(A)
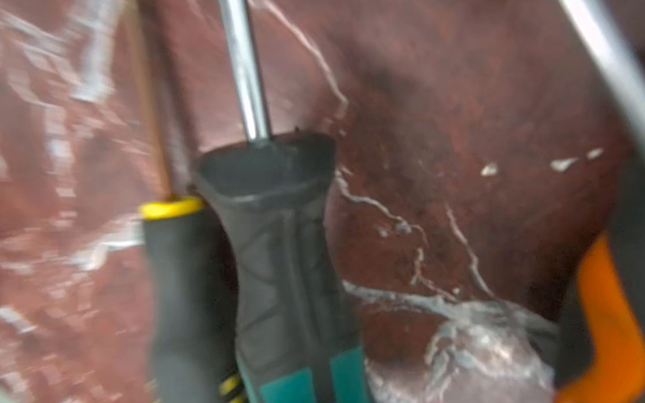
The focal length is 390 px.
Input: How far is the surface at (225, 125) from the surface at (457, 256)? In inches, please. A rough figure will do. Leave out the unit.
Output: 3
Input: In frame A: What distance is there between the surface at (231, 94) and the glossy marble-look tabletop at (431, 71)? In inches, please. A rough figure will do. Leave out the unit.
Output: 2
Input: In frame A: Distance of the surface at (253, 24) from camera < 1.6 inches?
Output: no
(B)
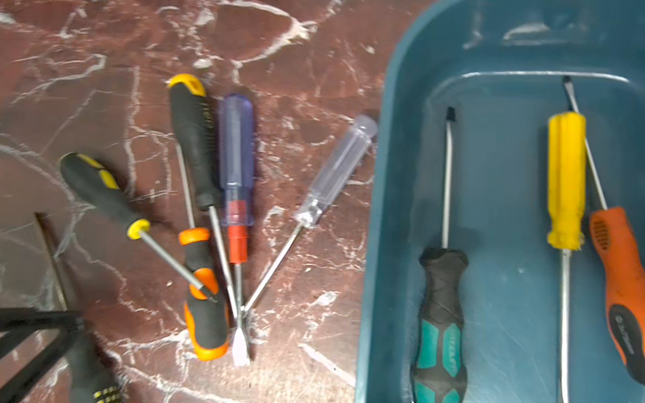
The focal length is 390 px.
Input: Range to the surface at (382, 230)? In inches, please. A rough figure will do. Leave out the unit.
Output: 7
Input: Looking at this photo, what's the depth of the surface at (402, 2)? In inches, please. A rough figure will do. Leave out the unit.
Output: 10
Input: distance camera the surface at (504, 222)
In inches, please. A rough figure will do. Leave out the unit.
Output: 9
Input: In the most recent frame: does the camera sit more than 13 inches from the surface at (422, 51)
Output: no
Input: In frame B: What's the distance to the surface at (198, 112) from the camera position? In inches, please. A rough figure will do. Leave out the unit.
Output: 10
